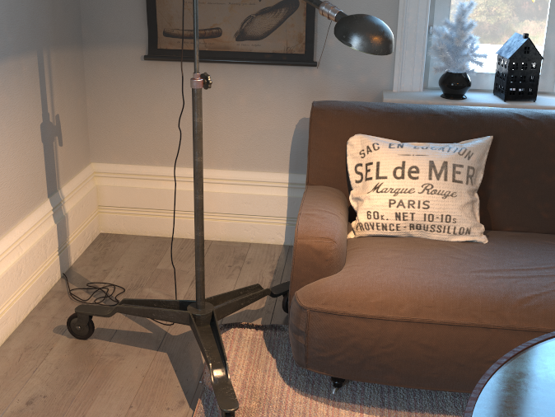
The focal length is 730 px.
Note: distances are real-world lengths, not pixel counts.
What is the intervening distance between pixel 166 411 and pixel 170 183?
1.42 metres

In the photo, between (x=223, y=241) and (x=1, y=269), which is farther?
(x=223, y=241)

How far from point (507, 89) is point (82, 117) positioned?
1920 millimetres

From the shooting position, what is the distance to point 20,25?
273 centimetres

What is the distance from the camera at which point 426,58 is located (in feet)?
10.7

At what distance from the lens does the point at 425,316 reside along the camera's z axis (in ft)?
7.17

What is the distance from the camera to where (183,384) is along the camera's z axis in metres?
2.48

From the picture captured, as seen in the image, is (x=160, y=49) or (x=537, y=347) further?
(x=160, y=49)

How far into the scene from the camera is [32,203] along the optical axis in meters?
2.95

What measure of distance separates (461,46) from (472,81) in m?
0.25

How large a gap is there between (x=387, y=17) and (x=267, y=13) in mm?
525

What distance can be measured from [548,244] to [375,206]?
24.2 inches

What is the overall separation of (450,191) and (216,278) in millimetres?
1161

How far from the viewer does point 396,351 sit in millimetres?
2200

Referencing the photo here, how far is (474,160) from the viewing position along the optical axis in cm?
257

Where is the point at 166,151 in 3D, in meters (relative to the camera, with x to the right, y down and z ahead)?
(-0.53, -0.28, 3.50)

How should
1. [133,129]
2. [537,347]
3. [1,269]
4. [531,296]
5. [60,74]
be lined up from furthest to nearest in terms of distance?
[133,129] → [60,74] → [1,269] → [531,296] → [537,347]

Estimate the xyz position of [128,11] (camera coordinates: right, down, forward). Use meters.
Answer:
(-0.68, -0.89, 3.28)

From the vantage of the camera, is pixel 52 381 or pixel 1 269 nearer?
pixel 52 381

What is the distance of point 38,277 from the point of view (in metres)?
2.96

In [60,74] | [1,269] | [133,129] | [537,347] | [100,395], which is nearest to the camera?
[537,347]

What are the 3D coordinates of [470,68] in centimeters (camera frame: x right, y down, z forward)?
(86, -62, 324)

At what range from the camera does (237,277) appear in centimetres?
323
